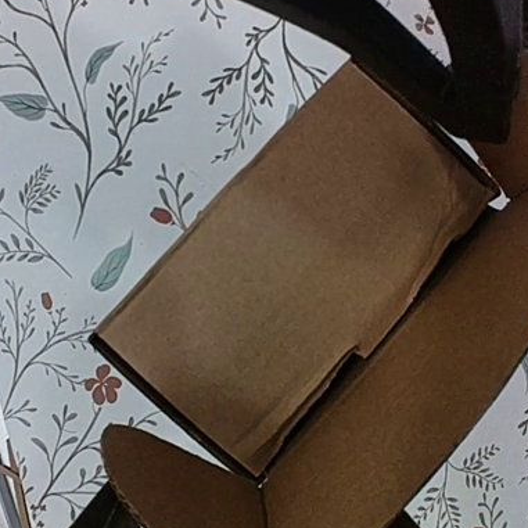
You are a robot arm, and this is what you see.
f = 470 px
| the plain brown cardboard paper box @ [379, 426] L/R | right |
